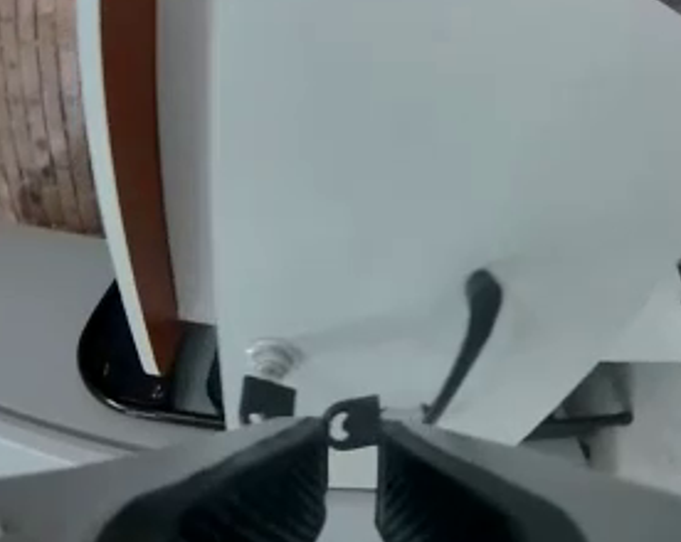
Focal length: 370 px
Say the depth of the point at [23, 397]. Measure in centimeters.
51.7cm.
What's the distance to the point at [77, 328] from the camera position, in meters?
0.650m.
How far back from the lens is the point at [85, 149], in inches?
31.7in.
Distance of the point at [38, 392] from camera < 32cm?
No.
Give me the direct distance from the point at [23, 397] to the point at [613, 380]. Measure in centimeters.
105.8cm.
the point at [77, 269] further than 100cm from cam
No.
